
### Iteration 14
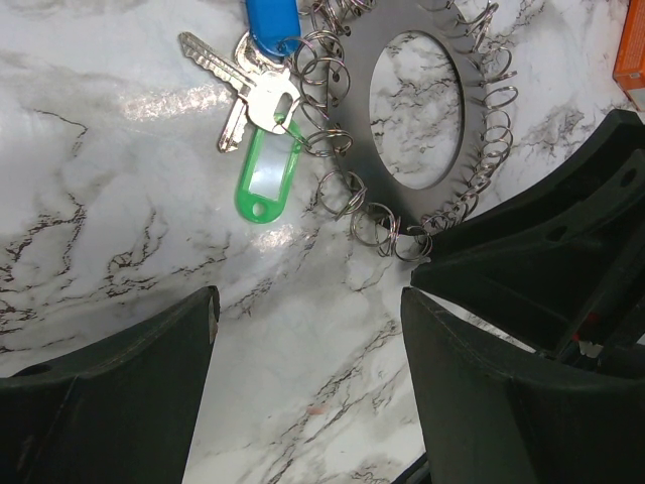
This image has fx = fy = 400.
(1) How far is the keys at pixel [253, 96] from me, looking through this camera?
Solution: 16.3 centimeters.

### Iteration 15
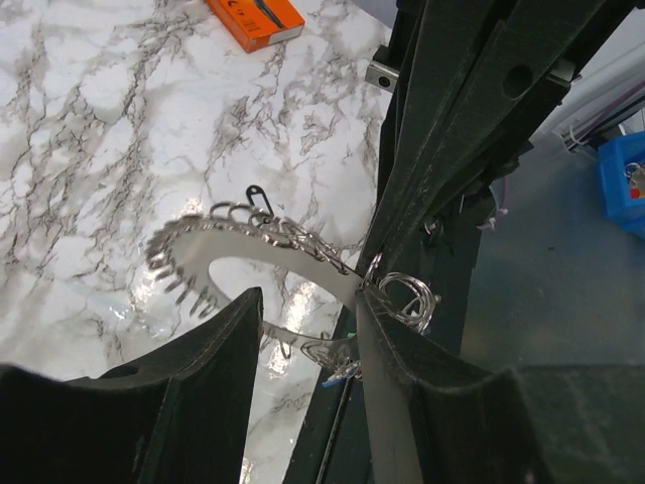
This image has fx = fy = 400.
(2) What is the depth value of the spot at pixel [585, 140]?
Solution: 74.4 centimeters.
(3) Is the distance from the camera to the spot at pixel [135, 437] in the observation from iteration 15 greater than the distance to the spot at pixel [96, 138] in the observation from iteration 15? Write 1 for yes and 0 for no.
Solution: 0

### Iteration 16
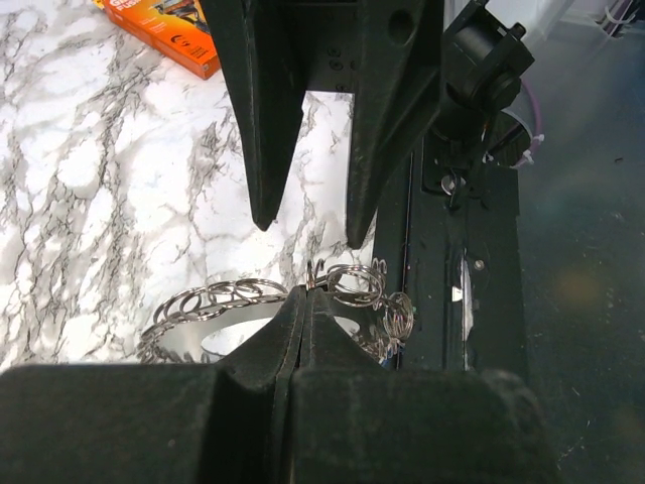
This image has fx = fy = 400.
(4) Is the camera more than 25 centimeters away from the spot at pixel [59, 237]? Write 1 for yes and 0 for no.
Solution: 1
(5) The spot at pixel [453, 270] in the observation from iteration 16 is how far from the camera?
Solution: 41.5 centimeters.
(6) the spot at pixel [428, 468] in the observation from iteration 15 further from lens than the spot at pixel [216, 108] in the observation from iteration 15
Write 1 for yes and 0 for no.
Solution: 0
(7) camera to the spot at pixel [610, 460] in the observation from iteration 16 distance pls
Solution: 34.7 centimeters.
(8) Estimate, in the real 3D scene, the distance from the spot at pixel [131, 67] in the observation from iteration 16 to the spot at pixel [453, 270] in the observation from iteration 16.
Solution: 46.9 centimeters.
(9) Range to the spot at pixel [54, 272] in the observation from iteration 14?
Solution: 13.2 centimeters.
